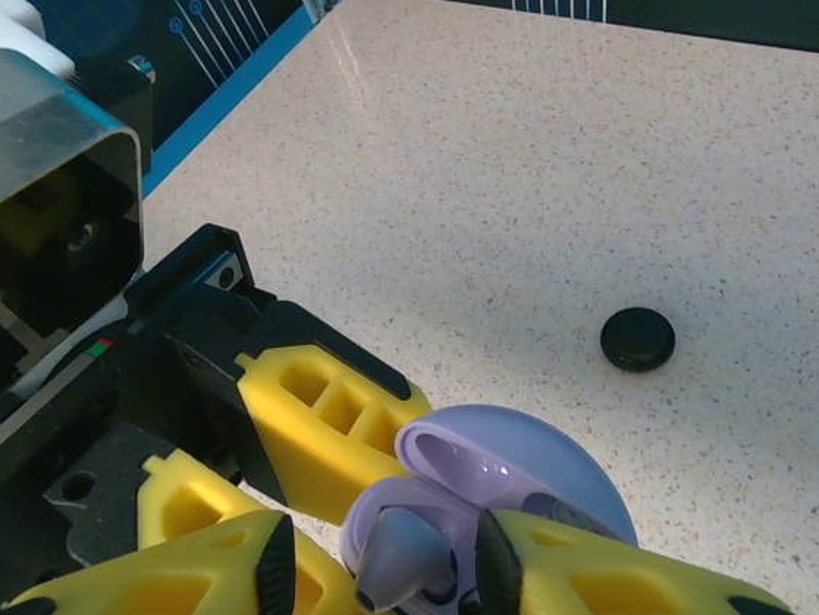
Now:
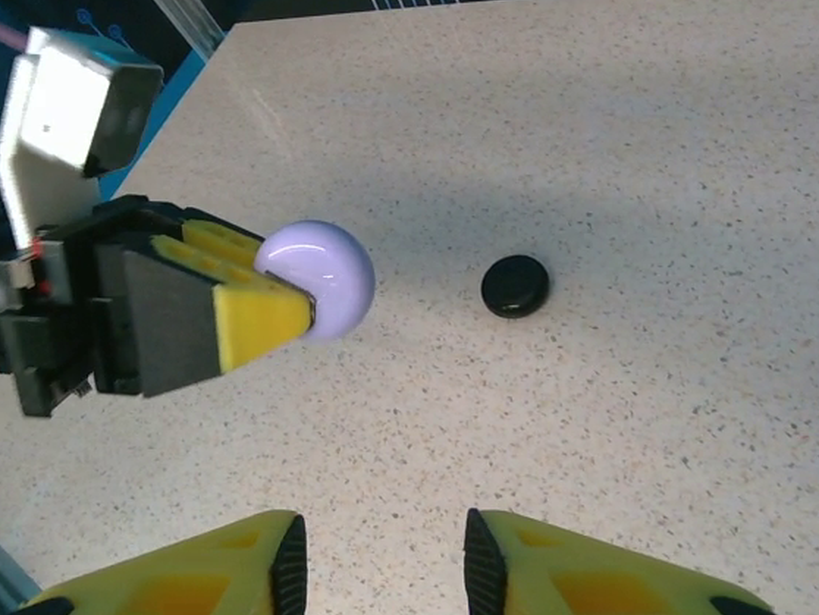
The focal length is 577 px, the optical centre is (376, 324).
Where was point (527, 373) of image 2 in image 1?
[637, 430]
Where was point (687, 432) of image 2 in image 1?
[802, 530]
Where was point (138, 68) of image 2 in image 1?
moved
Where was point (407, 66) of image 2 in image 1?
[540, 78]
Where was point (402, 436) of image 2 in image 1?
hidden
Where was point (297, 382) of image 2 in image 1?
hidden
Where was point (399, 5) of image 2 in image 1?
[540, 10]
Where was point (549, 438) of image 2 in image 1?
[652, 502]
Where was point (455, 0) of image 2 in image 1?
[602, 19]
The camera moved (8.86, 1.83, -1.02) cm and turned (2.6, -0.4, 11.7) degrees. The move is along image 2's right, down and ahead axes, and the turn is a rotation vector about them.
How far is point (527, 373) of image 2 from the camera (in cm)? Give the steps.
Match in image 1: (637, 430)
Lens distortion: small
With the camera's turn undone = (637, 430) rotated by (-2.6, 0.4, -11.7) degrees = (663, 401)
Disparity in x = 663 − 527 = 136 px
Pixels from centre = 663 − 376 = 287 px
Depth = (focal length × move right − pixels from centre × move ahead) ÷ disparity = (577 × 8.86 − 287 × (-1.02)) ÷ 136 = (5112.22 − (-292.74)) ÷ 136 = 5404.96 ÷ 136 = 39.7 cm
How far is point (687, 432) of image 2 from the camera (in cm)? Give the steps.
Match in image 1: (802, 530)
Lens distortion: small
With the camera's turn undone = (802, 530) rotated by (-2.6, 0.4, -11.7) degrees = (851, 467)
Disparity in x = 851 − 687 = 164 px
Pixels from centre = 851 − 376 = 475 px
Depth = (focal length × move right − pixels from centre × move ahead) ÷ disparity = (577 × 8.86 − 475 × (-1.02)) ÷ 164 = (5112.22 − (-484.5)) ÷ 164 = 5596.72 ÷ 164 = 34.1 cm
